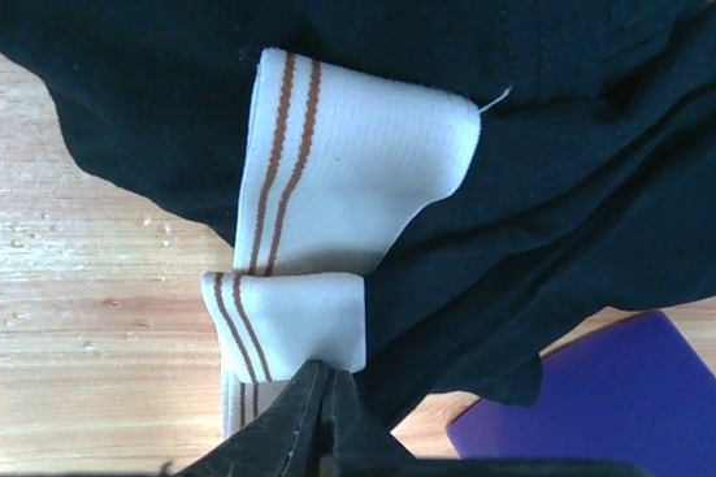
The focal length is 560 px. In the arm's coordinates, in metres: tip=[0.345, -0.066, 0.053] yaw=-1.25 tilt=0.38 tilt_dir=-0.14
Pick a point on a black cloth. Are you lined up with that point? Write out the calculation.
Black cloth: pixel (688, 169)
Going straight down, the gripper lands at: (309, 303)
Gap right in the image ≈ 0.097 m
Gap up in the image ≈ 0.048 m
Image right, in the arm's axes = (cos(yaw), sin(yaw)) = (cos(-1.25), sin(-1.25)) = (0.315, -0.949)
Image up, in the arm's axes = (-sin(yaw), cos(yaw)) = (0.949, 0.315)
Move = gap right × image right + gap up × image up = 0.097 × (0.315, -0.949) + 0.048 × (0.949, 0.315) = (0.076, -0.077) m
Goal = tip + move = (0.345, -0.066) + (0.076, -0.077) = (0.421, -0.143) m
Length of the move = √(0.076² + (-0.077)²) = 0.108 m
Lined up (within 0.02 m)? 0.108 ≥ 0.02, so no
